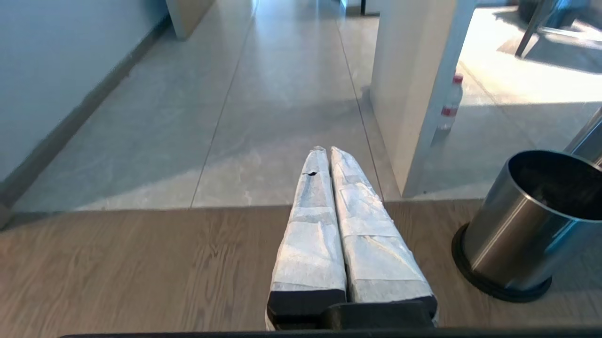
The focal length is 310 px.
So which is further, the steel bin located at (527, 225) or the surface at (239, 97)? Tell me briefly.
The surface at (239, 97), I'd say.

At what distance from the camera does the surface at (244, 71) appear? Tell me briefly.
1.63 meters.

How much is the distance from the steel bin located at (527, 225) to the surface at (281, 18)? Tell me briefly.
roughly 2.16 meters

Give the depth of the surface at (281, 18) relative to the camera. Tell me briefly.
Around 2.24 meters.

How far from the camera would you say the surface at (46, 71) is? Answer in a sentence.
The surface at (46, 71) sits about 1.15 meters away.

